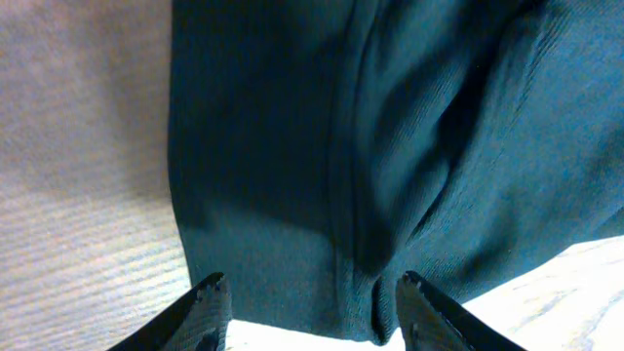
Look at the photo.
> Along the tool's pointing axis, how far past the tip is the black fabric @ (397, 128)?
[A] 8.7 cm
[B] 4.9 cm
B
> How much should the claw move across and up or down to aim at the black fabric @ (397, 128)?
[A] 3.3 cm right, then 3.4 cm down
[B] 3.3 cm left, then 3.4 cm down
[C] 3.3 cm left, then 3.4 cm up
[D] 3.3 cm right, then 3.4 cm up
D
